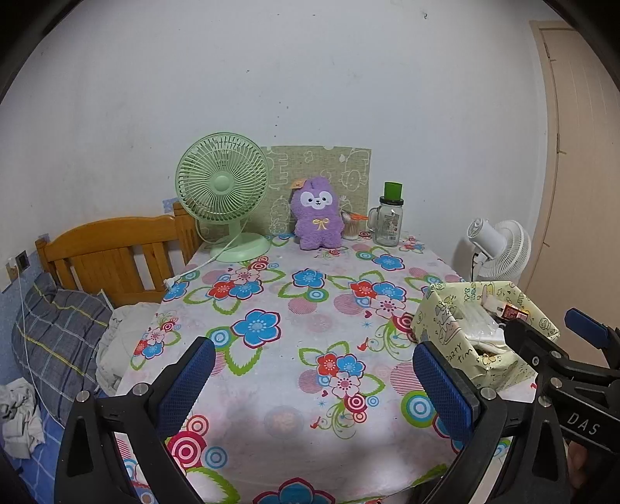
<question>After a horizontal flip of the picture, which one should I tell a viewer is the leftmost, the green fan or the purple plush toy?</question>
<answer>the purple plush toy</answer>
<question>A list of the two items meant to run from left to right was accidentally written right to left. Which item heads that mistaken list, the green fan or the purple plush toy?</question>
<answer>the purple plush toy</answer>
